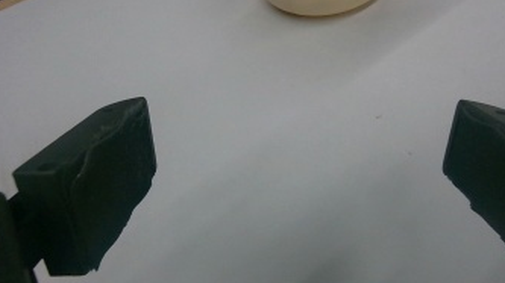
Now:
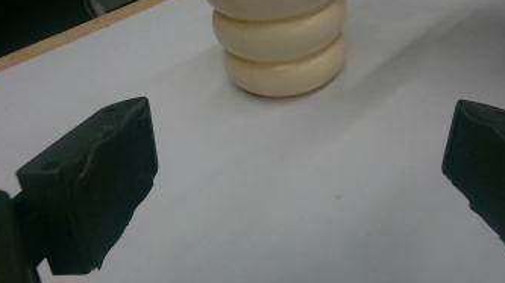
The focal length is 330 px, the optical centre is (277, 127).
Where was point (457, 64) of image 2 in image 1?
out of view
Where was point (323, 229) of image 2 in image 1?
[360, 150]
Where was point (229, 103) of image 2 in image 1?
[263, 24]
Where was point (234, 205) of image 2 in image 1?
[267, 124]
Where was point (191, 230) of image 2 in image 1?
[224, 147]
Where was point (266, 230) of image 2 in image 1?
[299, 149]
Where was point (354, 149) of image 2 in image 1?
[397, 71]
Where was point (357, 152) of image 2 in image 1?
[400, 74]
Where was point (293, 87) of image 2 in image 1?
[333, 4]
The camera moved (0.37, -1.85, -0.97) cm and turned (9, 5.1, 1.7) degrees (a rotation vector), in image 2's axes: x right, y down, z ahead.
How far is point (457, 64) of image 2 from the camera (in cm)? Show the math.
In image 1: out of view, so can't triangulate
Depth: about 26.7 cm
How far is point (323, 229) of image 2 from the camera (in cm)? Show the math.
In image 1: (360, 150)
Lens distortion: small
Without the rotation = (360, 150) rotated by (-9, -5.1, -1.7) degrees = (332, 200)
Disparity in y = 200 - 229 = -29 px
Pixels from centre = 200 - 127 = 73 px
Depth = (focal length * move down - pixels from centre * move ahead) / disparity = (330 * (-1.85) - 73 * (-0.97)) / (-29) = (-610.5 - (-70.81)) / (-29) = -539.69 / (-29) = 18.6 cm
